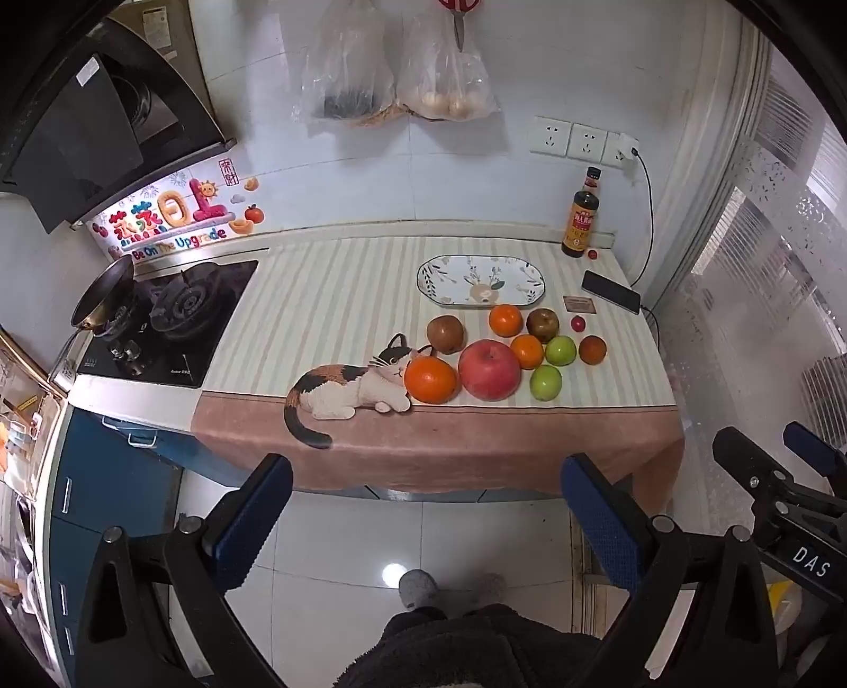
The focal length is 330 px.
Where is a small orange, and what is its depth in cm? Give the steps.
Pixel: (528, 347)
Edges: (519, 334), (537, 366)
Size in pixels = √((537 - 519)² + (366 - 334)²) = 37 px
Actual size ≈ 6.4 cm
Distance = focal length × actual size / size in pixels = 330 × 6.4 / 37 = 57.1 cm
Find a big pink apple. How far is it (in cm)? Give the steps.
Pixel: (489, 369)
Edges: (479, 340), (499, 400)
Size in pixels = √((499 - 479)² + (400 - 340)²) = 63 px
Actual size ≈ 10.0 cm
Distance = focal length × actual size / size in pixels = 330 × 10.0 / 63 = 52.4 cm
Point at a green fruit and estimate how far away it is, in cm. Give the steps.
Pixel: (545, 383)
Edges: (546, 364), (546, 400)
Size in pixels = 400 - 364 = 36 px
Actual size ≈ 5.9 cm
Distance = focal length × actual size / size in pixels = 330 × 5.9 / 36 = 54.1 cm
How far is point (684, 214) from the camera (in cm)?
49.5
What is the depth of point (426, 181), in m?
0.666
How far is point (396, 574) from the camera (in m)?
0.979
